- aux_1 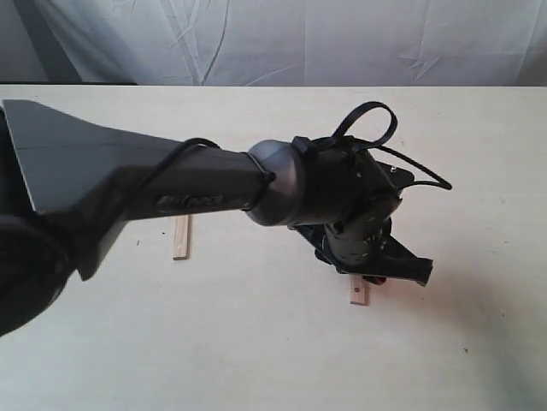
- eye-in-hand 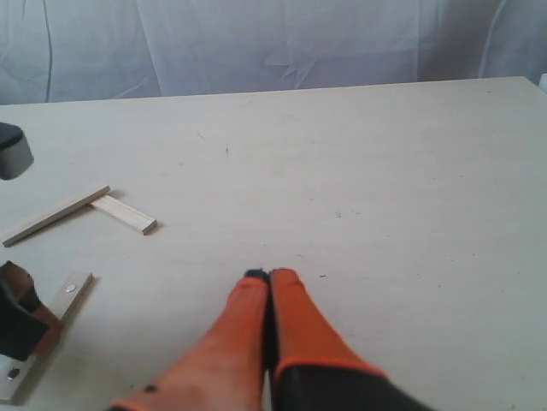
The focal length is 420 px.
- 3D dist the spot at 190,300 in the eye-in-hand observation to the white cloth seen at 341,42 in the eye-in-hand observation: 0.542 m.
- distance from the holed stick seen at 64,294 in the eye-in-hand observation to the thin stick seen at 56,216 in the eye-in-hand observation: 0.107 m.
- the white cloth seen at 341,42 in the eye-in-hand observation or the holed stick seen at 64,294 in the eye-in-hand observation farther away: The white cloth.
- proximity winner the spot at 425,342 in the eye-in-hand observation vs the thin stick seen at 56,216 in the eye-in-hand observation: The spot at 425,342 in the eye-in-hand observation.
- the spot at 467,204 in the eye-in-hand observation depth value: 0.412 m.
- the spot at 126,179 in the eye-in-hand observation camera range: 0.492 m.
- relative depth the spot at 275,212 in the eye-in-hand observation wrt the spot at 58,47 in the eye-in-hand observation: -0.353 m.
